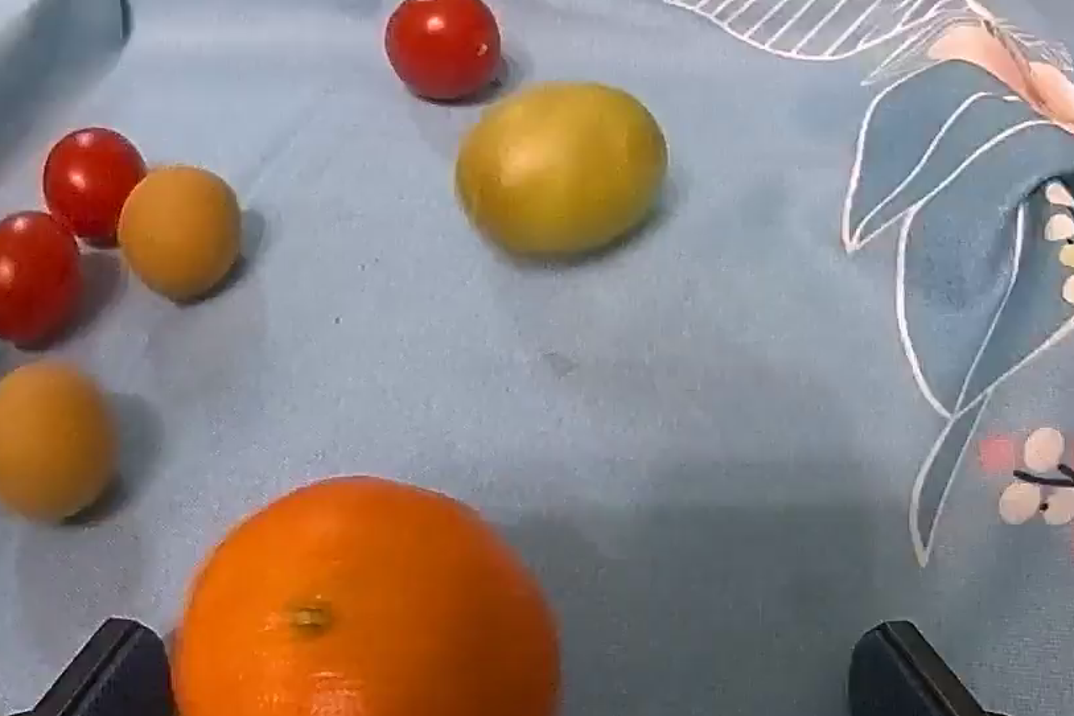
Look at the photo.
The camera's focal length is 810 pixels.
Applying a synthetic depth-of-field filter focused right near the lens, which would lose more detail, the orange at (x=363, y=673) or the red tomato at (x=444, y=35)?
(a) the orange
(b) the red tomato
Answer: b
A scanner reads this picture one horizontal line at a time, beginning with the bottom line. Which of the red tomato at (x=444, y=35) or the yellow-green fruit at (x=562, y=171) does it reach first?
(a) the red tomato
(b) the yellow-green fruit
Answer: b
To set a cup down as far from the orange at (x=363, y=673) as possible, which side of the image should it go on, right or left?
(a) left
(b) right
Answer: b
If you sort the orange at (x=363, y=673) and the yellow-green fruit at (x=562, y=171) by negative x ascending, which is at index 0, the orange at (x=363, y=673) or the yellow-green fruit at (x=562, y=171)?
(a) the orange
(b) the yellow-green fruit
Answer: b
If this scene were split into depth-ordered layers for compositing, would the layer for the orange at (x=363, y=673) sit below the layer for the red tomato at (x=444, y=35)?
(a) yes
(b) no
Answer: b
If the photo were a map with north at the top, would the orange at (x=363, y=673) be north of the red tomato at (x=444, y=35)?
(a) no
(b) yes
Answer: a
